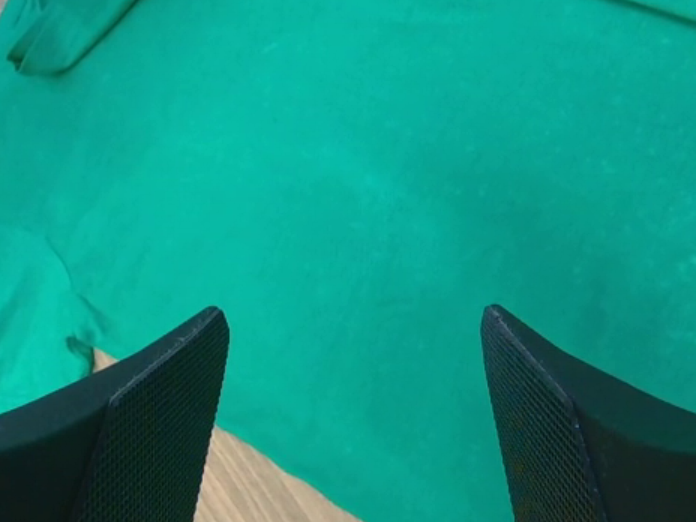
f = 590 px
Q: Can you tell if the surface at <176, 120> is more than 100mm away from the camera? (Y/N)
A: Y
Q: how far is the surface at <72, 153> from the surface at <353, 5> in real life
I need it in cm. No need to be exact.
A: About 23cm
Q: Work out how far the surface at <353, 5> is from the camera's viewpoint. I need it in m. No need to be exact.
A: About 0.31m
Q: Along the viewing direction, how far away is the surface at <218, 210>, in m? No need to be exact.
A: About 0.34m
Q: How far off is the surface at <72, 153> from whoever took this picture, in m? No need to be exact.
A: About 0.41m
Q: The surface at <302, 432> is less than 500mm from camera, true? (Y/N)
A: Y
